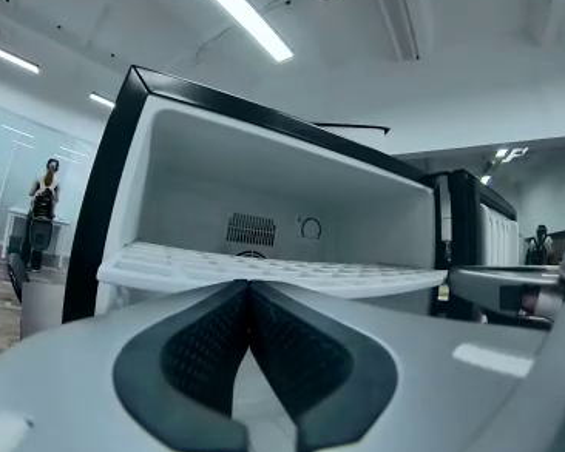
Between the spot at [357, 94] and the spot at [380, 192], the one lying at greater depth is the spot at [357, 94].
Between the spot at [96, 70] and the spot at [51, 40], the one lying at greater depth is the spot at [96, 70].
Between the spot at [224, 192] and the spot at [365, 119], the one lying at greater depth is the spot at [365, 119].
